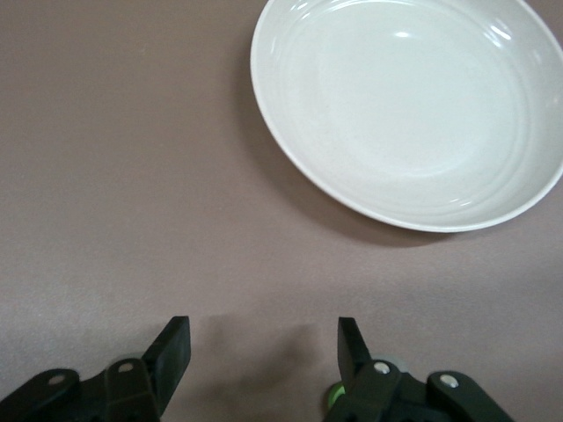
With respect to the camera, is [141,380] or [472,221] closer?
[141,380]

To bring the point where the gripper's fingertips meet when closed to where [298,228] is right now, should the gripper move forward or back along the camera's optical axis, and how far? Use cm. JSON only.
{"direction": "forward", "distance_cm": 2.8}

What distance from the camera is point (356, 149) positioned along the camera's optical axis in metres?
0.209

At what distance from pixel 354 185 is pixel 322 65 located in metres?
0.086

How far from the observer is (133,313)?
0.560ft

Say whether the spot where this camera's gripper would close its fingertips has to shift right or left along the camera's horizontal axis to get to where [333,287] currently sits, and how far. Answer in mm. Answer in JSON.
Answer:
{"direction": "right", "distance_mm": 37}

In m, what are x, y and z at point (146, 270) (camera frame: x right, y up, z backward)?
(-0.072, -0.029, -0.177)

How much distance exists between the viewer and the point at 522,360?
0.184 metres

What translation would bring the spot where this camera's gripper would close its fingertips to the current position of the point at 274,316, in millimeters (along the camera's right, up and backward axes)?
(5, 9, -13)

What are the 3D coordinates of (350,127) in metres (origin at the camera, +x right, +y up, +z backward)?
(0.041, 0.055, -0.213)

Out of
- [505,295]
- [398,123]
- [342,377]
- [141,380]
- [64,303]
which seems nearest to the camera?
[141,380]

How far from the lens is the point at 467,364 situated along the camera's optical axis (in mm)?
181

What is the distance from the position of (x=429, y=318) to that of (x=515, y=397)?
5.9cm

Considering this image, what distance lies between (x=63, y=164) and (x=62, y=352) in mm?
99

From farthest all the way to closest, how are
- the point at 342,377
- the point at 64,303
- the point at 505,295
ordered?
the point at 505,295
the point at 64,303
the point at 342,377

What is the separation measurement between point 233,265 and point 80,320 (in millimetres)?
80

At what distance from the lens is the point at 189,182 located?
0.634 feet

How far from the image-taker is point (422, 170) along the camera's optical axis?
21.0cm

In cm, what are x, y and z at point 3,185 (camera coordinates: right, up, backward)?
(-15.1, 1.6, -18.2)

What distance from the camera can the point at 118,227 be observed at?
0.182m

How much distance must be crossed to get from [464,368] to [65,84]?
27.9 cm

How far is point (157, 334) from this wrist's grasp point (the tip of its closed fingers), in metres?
0.053

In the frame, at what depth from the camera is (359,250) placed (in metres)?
0.192

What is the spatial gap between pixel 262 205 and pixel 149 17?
5.90 inches

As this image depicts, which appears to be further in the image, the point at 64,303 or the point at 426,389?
the point at 64,303

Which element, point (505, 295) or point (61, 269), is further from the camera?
point (505, 295)

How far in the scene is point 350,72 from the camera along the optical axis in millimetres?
225
